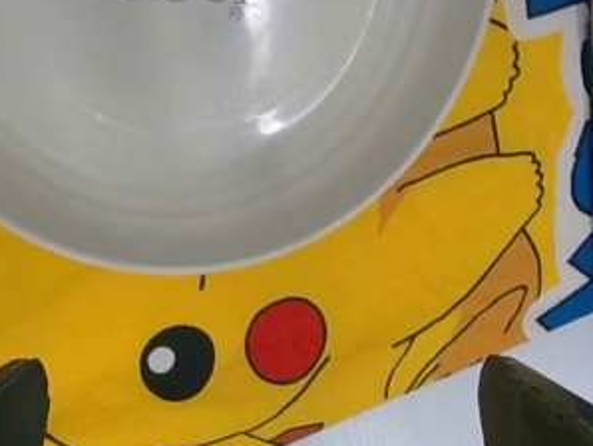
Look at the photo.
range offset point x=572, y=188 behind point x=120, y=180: 8.4cm.
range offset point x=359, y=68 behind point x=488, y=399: 13.0cm.
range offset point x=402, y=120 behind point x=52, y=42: 3.6cm.
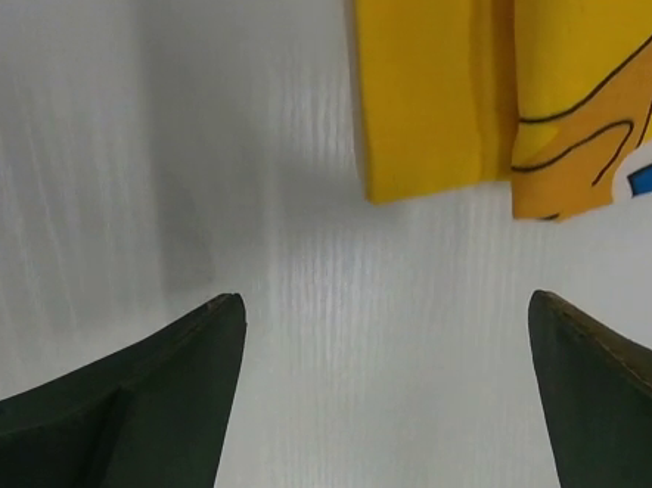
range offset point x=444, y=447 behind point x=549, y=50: 6.8cm.
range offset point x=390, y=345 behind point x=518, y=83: 3.5cm.
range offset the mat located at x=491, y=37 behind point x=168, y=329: 4.7cm.
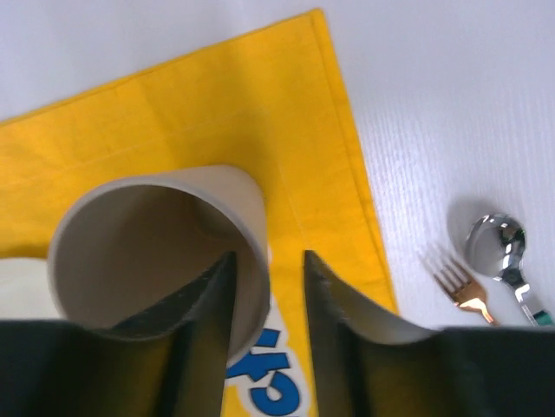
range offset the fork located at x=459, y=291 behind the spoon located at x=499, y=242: 3.5cm.
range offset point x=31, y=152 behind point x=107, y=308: 9.9cm.
